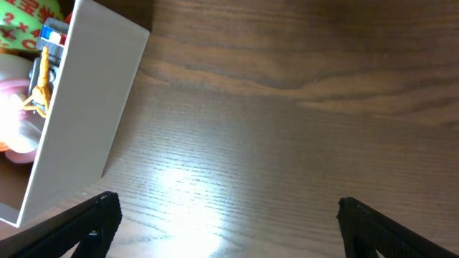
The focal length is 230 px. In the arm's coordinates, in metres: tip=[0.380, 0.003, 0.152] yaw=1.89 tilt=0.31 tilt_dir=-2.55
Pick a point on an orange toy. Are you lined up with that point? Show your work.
Orange toy: pixel (40, 97)
Going straight down, the gripper lands at: (241, 139)
Error right in the picture ≈ -0.167 m
Error up in the picture ≈ 0.047 m
Picture right, in the arm's axes = (cos(yaw), sin(yaw)) = (cos(1.89), sin(1.89)) = (-0.314, 0.949)
Picture up, in the arm's axes = (-sin(yaw), cos(yaw)) = (-0.949, -0.314)
Move = error right × picture right + error up × picture up = -0.167 × (-0.314, 0.949) + 0.047 × (-0.949, -0.314) = (0.008, -0.173) m
Target = tip + move = (0.380, 0.003) + (0.008, -0.173) = (0.388, -0.170) m
Length of the move = √(0.008² + (-0.173)²) = 0.173 m
Lined up (within 0.02 m)? 0.173 ≥ 0.02, so no
